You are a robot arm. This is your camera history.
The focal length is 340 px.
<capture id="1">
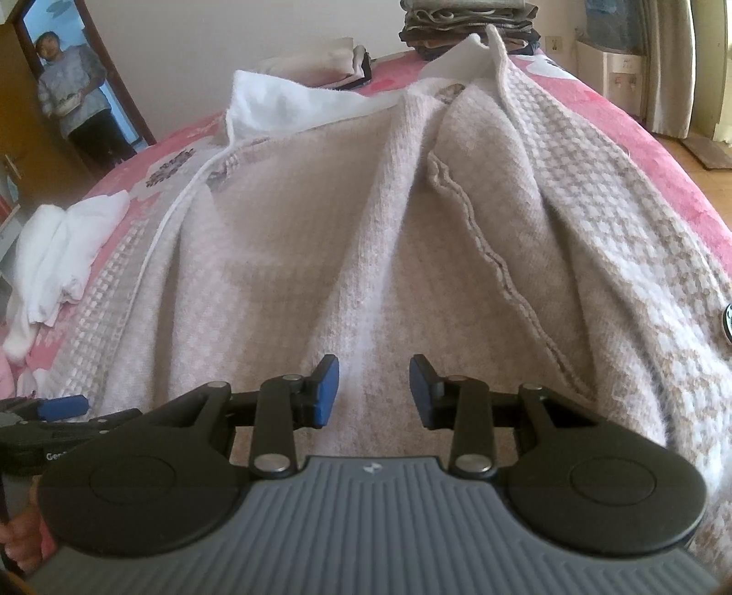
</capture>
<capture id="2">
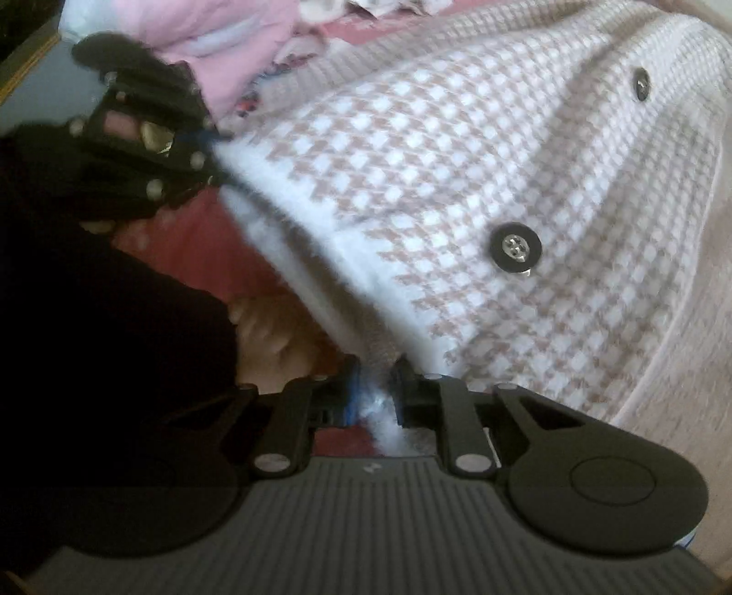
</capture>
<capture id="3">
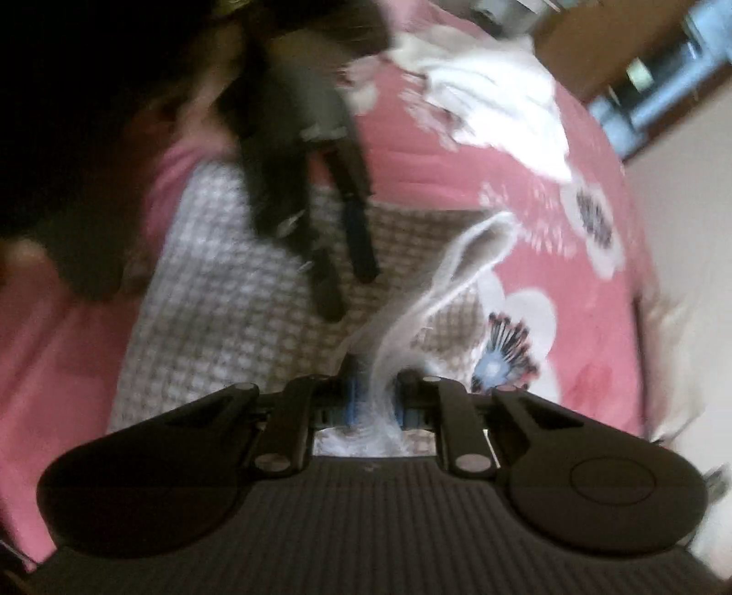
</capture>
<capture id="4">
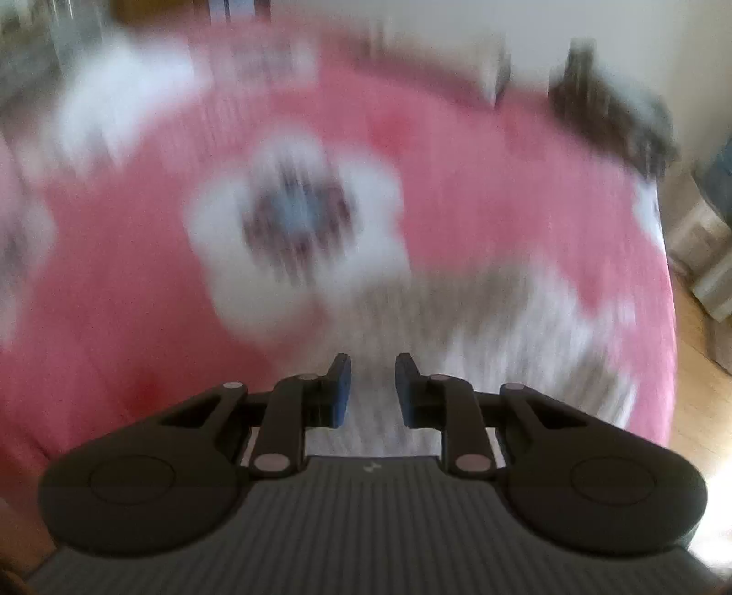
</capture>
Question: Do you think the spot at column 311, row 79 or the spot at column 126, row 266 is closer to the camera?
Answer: spot at column 126, row 266

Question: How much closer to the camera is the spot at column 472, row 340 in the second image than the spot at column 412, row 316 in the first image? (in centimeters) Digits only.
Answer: 4.5

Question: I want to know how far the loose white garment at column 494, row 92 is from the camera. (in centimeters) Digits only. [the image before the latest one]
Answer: 41.6

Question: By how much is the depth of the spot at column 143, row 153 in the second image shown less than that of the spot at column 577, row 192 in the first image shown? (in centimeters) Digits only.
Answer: 3.5

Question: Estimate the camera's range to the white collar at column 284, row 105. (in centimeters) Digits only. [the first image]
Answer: 46.4

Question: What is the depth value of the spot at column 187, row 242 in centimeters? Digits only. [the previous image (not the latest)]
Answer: 23.7

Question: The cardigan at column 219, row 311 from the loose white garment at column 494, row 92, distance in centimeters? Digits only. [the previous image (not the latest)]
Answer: 45.8

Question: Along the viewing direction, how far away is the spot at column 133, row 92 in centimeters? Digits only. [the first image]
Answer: 145.3

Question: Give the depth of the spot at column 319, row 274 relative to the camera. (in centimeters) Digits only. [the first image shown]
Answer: 24.0

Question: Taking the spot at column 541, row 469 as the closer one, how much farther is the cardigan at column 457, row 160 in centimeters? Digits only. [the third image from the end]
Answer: 11.5

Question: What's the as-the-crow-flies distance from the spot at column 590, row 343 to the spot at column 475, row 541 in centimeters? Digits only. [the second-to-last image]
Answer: 43.9

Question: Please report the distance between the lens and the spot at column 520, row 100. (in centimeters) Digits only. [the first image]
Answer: 24.5

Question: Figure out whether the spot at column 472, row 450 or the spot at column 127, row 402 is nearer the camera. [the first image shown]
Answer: spot at column 472, row 450

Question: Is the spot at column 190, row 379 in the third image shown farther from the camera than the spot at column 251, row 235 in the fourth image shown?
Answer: No

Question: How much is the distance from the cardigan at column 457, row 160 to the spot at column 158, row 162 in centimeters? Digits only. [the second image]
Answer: 16.1

